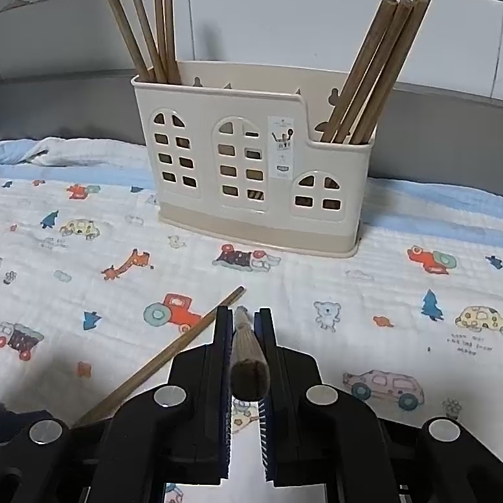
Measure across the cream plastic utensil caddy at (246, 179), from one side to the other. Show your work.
Real size ≈ 15.6 cm
Edge pixels: (240, 242), (257, 65)
Apparent size = sqrt((257 - 240)^2 + (242 - 65)^2) = 178 px
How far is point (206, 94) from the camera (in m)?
0.281
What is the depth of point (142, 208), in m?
0.407
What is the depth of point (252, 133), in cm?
28.9
